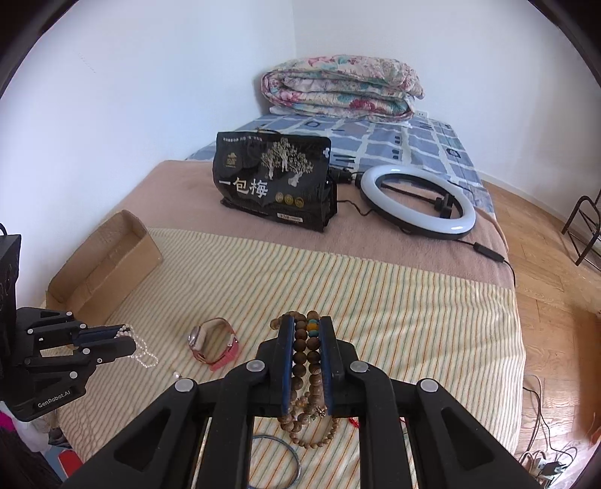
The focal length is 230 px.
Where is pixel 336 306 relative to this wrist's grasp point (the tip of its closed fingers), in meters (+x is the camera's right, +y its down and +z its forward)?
(0.041, 0.019, 0.151)

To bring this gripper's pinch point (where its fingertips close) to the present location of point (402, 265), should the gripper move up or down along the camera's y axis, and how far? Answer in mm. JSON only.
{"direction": "up", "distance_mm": 31}

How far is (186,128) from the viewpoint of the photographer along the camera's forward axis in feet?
2.212

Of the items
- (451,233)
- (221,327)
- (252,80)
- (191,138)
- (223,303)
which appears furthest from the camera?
(252,80)

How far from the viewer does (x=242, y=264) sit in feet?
1.104

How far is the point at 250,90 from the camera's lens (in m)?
0.884

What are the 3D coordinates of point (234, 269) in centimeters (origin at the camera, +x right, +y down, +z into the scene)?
(-9.9, 1.3, 33.2)

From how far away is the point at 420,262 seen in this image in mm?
322

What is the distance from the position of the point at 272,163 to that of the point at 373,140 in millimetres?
536

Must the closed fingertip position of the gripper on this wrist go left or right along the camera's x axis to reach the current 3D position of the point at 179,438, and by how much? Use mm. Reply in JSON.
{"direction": "left", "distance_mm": 33}

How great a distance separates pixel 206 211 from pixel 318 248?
0.251m

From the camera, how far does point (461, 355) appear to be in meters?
0.216

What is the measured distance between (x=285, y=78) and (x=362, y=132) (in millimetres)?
478

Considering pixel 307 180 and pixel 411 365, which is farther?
pixel 307 180

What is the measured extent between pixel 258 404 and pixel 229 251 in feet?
1.042

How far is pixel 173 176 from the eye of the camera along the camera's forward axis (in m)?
0.567

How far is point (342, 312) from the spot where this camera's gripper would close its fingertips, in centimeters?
15.5

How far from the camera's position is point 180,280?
1.063 feet

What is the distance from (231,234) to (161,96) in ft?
2.013

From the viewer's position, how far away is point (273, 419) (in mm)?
196

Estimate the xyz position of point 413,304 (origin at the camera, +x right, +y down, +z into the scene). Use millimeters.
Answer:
(144, 56, 270)

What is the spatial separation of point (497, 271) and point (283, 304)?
369 mm

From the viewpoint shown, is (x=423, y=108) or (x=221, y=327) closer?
(x=221, y=327)

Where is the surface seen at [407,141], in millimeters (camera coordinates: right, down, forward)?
(391, -443, 708)

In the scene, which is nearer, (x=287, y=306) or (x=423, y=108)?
(x=287, y=306)

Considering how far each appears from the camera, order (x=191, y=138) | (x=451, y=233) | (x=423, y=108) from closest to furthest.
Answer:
(x=451, y=233) < (x=191, y=138) < (x=423, y=108)

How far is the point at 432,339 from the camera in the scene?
23.8 cm
